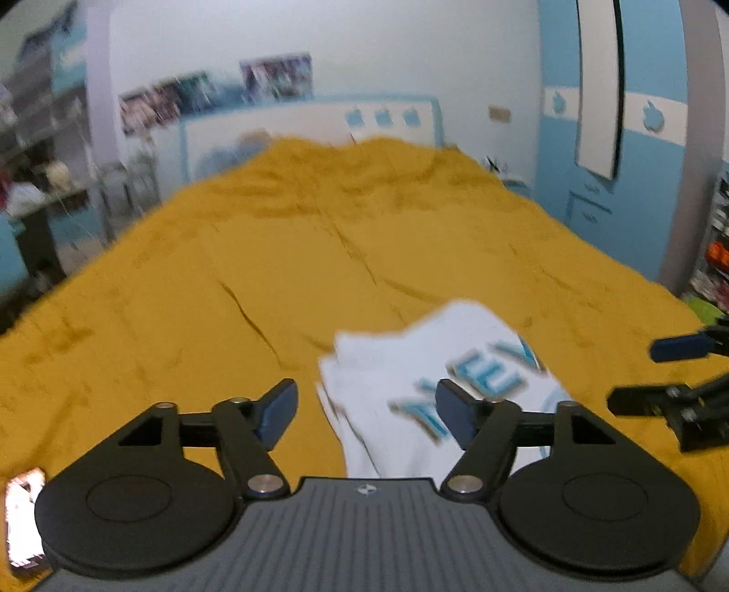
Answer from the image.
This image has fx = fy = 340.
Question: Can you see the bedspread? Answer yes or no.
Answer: yes

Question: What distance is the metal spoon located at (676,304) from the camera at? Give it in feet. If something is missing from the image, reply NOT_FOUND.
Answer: NOT_FOUND

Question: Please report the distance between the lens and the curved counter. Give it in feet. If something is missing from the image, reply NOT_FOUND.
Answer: NOT_FOUND

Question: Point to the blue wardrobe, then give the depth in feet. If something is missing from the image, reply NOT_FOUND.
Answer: (614,182), 4.5 feet

